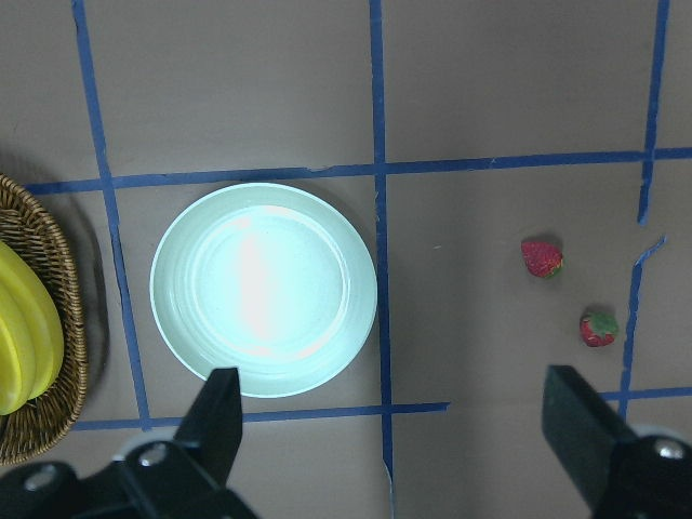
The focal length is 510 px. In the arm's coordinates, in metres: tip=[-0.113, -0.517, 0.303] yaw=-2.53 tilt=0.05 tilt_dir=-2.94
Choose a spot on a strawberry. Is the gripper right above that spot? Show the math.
Strawberry: at (542, 256)
Spot straight below the gripper: (359, 225)
Error right in the image ≈ 0.160 m
Error up in the image ≈ -0.028 m
Image right, in the arm's axes = (cos(yaw), sin(yaw)) = (cos(-2.53), sin(-2.53)) = (-0.819, -0.574)
Image up, in the arm's axes = (-sin(yaw), cos(yaw)) = (0.574, -0.819)
Move = error right × image right + error up × image up = 0.160 × (-0.819, -0.574) + (-0.028) × (0.574, -0.819) = (-0.147, -0.069) m
Target = tip + move = (-0.113, -0.517) + (-0.147, -0.069) = (-0.260, -0.586) m
Length of the move = √((-0.147)² + (-0.069)²) = 0.162 m
Lined up (within 0.02 m)? 0.162 ≥ 0.02, so no
